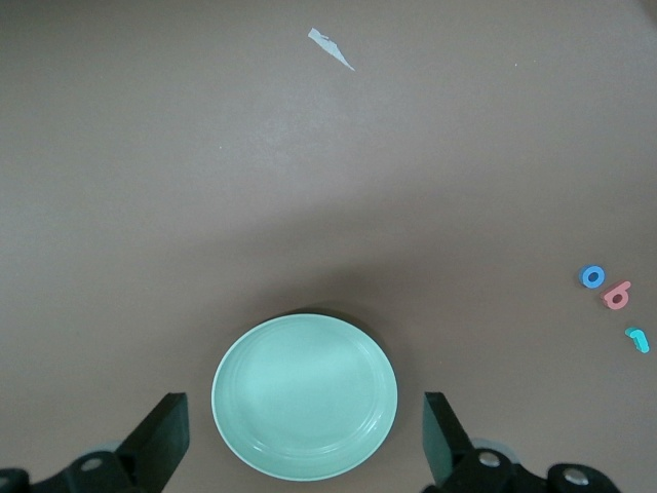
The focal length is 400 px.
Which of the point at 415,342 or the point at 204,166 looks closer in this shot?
the point at 204,166

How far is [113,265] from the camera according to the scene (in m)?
0.410

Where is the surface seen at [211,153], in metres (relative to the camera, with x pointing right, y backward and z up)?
(-0.118, -0.392, 0.096)

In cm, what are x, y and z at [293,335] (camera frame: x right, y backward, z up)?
(-4.1, -42.8, -9.1)

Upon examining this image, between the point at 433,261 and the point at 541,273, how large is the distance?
0.121 meters

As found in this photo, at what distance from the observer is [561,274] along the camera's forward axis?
0.431 metres

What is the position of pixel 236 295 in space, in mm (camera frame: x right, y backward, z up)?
(-101, -422, -47)

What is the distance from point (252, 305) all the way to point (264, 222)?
0.090 m

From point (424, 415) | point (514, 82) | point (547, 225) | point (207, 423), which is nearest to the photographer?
point (424, 415)

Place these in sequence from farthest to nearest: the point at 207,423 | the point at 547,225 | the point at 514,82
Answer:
the point at 207,423
the point at 547,225
the point at 514,82

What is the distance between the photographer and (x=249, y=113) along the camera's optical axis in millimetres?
386

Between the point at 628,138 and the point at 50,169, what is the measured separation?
584 millimetres

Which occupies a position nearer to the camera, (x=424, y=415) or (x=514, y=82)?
(x=424, y=415)

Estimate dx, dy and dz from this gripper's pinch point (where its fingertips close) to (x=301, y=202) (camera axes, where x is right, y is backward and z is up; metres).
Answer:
(-0.020, -0.241, 0.111)

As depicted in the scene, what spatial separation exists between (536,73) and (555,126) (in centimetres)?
5.7

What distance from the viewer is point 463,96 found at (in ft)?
1.281

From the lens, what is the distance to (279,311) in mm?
427

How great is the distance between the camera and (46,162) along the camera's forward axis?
387mm

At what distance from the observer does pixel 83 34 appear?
0.366 metres

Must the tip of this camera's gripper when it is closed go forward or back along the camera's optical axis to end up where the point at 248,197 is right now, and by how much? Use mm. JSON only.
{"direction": "forward", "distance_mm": 238}

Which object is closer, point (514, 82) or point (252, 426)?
point (514, 82)

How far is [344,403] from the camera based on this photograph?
0.445 metres

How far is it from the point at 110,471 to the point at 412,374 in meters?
0.386

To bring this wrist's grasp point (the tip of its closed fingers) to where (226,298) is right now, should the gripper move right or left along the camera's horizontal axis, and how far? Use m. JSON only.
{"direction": "left", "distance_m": 0.101}

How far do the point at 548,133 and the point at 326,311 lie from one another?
0.293m

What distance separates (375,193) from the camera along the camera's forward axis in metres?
0.406

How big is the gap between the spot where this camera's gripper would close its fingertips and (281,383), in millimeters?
291
